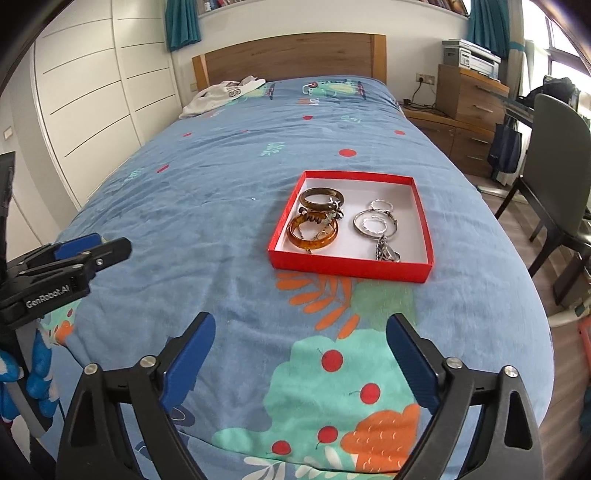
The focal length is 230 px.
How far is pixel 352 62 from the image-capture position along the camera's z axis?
1226 millimetres

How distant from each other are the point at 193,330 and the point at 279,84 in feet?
5.182

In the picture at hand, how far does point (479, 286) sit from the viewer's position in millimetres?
233

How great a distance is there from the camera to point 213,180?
0.473 meters

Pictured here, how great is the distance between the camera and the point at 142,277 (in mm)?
309

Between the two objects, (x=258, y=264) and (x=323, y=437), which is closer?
(x=323, y=437)

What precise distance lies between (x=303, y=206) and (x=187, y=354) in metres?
0.333

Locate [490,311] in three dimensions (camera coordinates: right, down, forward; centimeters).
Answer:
(24.0, 7.6, 20.6)

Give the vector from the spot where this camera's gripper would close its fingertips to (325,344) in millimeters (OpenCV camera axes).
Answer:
(24, 59, 91)

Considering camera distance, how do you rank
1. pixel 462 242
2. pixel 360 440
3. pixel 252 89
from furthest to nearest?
pixel 252 89
pixel 462 242
pixel 360 440

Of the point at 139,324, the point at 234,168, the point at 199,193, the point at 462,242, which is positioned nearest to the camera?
the point at 139,324

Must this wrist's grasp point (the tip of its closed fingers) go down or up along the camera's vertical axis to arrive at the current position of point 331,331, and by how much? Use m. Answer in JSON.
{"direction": "down", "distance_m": 0.049}

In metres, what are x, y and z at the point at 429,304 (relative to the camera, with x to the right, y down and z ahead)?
(0.150, 0.062, 0.233)

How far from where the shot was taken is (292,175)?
454 millimetres

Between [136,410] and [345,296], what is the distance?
0.240 meters

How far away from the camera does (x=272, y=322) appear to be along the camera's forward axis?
0.811 feet

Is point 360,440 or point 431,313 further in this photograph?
point 431,313

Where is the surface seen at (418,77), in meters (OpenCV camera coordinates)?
(0.942, -1.394, 1.238)

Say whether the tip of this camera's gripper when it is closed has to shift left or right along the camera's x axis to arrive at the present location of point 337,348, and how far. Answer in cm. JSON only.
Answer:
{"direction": "right", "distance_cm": 3.5}

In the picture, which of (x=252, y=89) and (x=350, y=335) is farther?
(x=252, y=89)

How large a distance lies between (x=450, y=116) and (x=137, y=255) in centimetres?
192.1

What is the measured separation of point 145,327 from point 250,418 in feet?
0.621

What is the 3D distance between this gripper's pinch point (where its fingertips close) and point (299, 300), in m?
0.135

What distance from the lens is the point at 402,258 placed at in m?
0.286

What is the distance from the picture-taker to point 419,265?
234 mm

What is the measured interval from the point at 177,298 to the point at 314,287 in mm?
188

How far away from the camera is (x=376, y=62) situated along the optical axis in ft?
3.893
